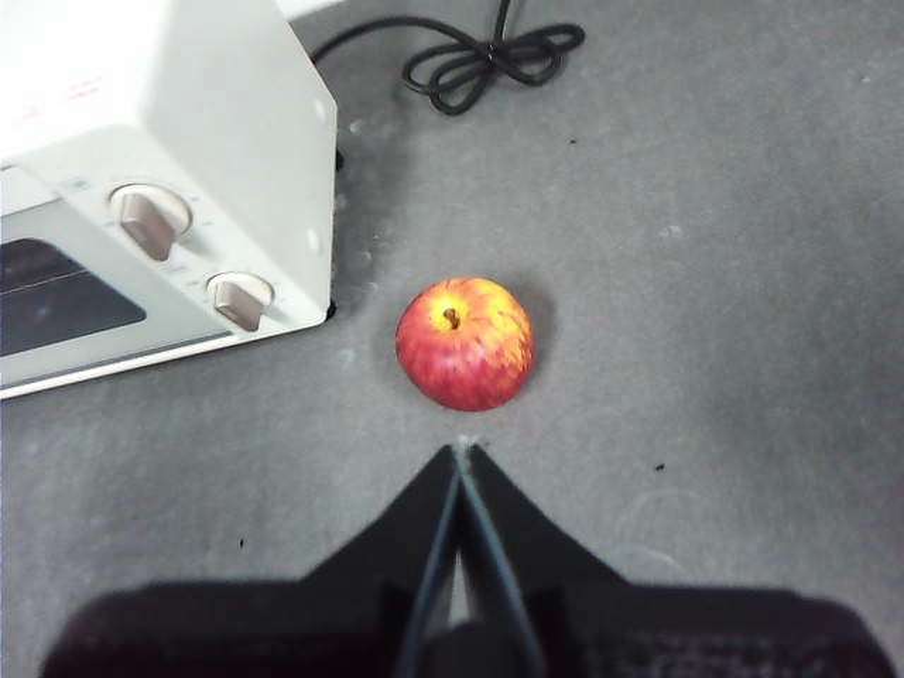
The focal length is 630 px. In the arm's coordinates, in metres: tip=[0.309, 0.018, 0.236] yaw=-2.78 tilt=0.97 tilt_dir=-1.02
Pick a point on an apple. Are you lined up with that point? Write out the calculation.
Apple: at (465, 343)
Spot straight below the gripper: (580, 626)
Gap right in the image ≈ -0.040 m
Gap up in the image ≈ 0.129 m
Image right, in the arm's axes = (cos(yaw), sin(yaw)) = (cos(-2.78), sin(-2.78)) = (-0.935, -0.354)
Image up, in the arm's axes = (-sin(yaw), cos(yaw)) = (0.354, -0.935)
Move = gap right × image right + gap up × image up = -0.040 × (-0.935, -0.354) + 0.129 × (0.354, -0.935) = (0.083, -0.106) m
Target = tip + move = (0.309, 0.018) + (0.083, -0.106) = (0.392, -0.088) m
Distance to move = √(0.083² + (-0.106)²) = 0.135 m
Lined up (within 0.02 m)? 0.135 ≥ 0.02, so no
